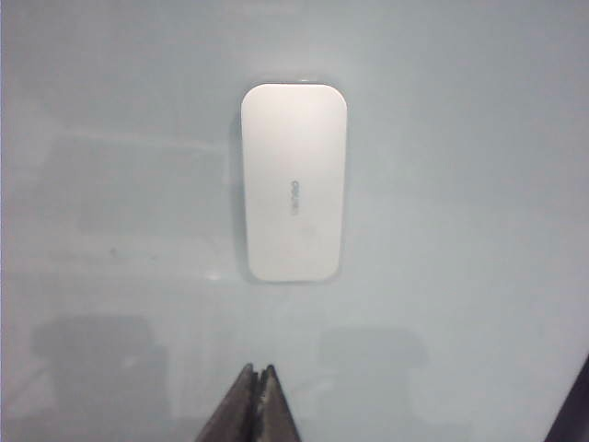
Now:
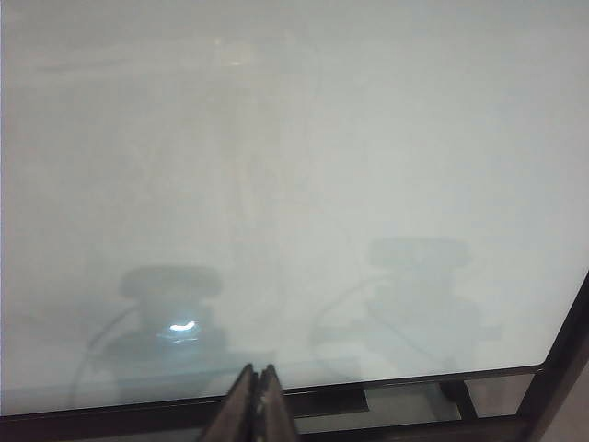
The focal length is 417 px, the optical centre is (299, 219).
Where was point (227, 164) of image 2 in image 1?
out of view
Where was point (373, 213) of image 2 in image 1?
out of view
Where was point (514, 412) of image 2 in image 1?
out of view
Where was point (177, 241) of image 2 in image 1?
out of view
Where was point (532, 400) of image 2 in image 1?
out of view
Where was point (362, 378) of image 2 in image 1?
out of view
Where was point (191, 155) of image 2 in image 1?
out of view
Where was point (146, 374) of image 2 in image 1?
out of view
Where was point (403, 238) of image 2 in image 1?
out of view
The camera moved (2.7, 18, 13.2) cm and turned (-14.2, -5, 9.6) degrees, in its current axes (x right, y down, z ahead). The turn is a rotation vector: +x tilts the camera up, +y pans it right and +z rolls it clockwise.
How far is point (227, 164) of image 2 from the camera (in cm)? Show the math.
In image 1: out of view, so can't triangulate
Depth ≈ 30.9 cm
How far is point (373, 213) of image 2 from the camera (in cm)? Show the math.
In image 1: out of view, so can't triangulate
Depth ≈ 34.7 cm
